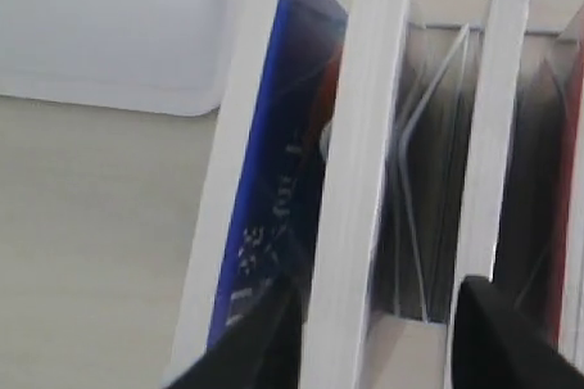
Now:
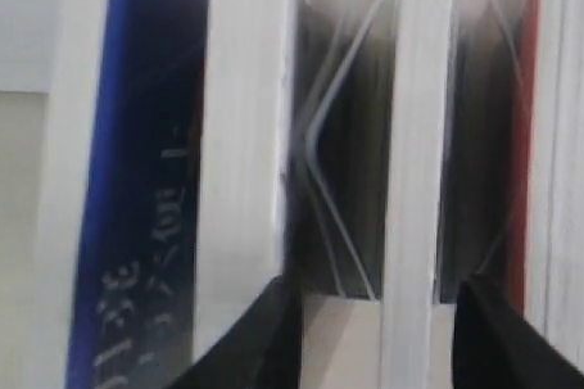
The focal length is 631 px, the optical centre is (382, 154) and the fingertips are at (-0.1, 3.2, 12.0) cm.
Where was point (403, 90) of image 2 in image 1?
[479, 117]
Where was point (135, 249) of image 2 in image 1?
[262, 217]
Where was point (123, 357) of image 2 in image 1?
[246, 301]
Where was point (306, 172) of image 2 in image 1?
[396, 175]
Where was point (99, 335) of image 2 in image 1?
[236, 275]
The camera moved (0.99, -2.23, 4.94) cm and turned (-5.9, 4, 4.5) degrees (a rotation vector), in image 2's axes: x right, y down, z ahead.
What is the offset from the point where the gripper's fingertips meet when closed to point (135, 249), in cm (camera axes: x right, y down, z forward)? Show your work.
In image 1: (262, 217)
Lens distortion: small
With the camera's turn undone = (262, 217) rotated by (5.9, -4, -4.5) degrees = (219, 163)
Disparity in y = 163 - 249 = -86 px
Pixels from centre = 163 - 154 = 9 px
Depth = (focal length × move down - pixels from centre × move ahead) / disparity = (631 × (-2.23) - 9 × 4.94) / (-86) = (-1407.13 - 44.46) / (-86) = -1451.59 / (-86) = 16.9 cm
Right of the camera = (x - centre x) × depth / focal length = (135 - 382) × 16.9 / 631 = -6.6 cm
Down from the camera = (y - centre y) × depth / focal length = (249 - 154) × 16.9 / 631 = 2.5 cm
From the fingertips = (right, down, depth) - fingertips = (-6.6, 2.5, 16.9) - (-0.1, 3.2, 12.0) = (-6.5, -0.7, 4.9) cm
Between the fingers? no
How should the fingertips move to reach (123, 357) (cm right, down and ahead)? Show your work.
In image 1: (246, 301)
Lens distortion: small
With the camera's turn undone = (246, 301) rotated by (5.9, -4, -4.5) degrees = (212, 248)
Disparity in y = 248 - 357 = -109 px
Pixels from centre = 248 - 154 = 94 px
Depth = (focal length × move down - pixels from centre × move ahead) / disparity = (631 × (-2.23) - 94 × 4.94) / (-109) = (-1407.13 - 464.36) / (-109) = -1871.49 / (-109) = 17.2 cm
Right of the camera = (x - centre x) × depth / focal length = (123 - 382) × 17.2 / 631 = -7.1 cm
Down from the camera = (y - centre y) × depth / focal length = (357 - 154) × 17.2 / 631 = 5.5 cm
From the fingertips = (right, down, depth) - fingertips = (-7.1, 5.5, 17.2) - (-0.1, 3.2, 12.0) = (-7.0, 2.3, 5.2) cm
Between the fingers? no
